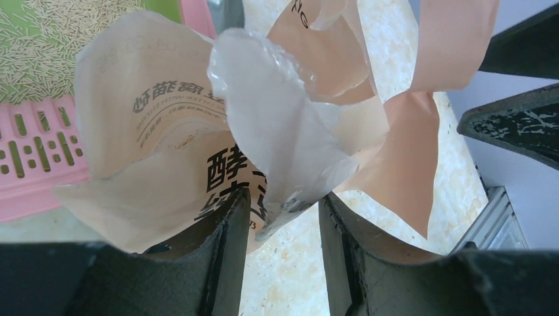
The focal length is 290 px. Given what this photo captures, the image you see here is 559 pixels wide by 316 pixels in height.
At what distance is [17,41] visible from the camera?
0.837ft

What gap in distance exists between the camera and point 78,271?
3.2cm

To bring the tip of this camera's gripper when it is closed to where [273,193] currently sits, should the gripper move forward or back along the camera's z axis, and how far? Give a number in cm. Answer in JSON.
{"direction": "back", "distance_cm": 4.0}

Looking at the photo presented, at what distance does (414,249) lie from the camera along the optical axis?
7.6cm

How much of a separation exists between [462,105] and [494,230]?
0.29 metres

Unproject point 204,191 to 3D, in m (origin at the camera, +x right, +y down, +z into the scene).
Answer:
(-0.037, 0.016, 0.133)

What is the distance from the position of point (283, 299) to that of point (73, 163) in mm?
279

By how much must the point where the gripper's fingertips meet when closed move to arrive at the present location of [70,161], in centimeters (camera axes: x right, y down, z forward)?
(-14.7, -1.7, 4.5)

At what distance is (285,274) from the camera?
363 mm

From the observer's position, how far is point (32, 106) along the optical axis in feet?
0.64

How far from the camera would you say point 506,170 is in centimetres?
67.8

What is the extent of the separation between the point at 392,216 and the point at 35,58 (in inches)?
19.93

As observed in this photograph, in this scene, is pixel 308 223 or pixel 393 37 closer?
pixel 308 223

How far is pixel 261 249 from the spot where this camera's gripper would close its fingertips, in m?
0.22

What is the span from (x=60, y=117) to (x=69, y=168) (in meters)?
0.04

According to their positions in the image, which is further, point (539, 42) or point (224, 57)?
point (539, 42)

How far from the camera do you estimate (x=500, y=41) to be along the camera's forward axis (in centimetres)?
13.3

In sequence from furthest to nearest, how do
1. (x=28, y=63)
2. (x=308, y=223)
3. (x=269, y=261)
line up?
(x=308, y=223) → (x=269, y=261) → (x=28, y=63)

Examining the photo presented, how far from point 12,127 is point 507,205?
89.9cm

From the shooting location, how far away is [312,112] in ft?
0.30

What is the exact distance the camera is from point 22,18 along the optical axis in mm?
259

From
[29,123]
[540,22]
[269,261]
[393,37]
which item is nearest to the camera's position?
[540,22]

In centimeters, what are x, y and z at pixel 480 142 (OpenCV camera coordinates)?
(47.7, -3.8, 68.4)

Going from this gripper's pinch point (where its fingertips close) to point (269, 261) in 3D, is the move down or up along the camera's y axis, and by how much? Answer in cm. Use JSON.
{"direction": "down", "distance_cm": 10.9}

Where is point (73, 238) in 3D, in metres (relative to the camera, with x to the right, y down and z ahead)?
(-0.193, 0.074, 0.258)

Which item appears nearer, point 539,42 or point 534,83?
point 539,42
